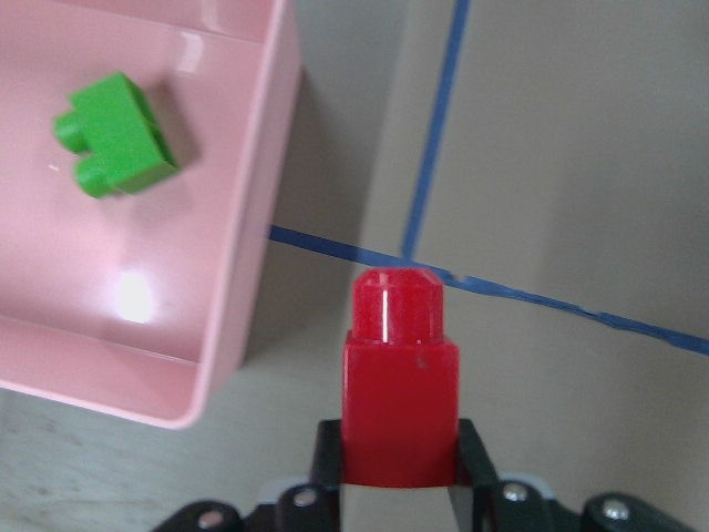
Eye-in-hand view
range the spot at pixel [203, 130] to the spot at pixel [384, 188] (millimetres) = 128
the spot at pixel [671, 357] depth (millimetres) = 326
the spot at pixel [558, 382] to the spot at pixel [588, 85] straight line (millimetres) = 194
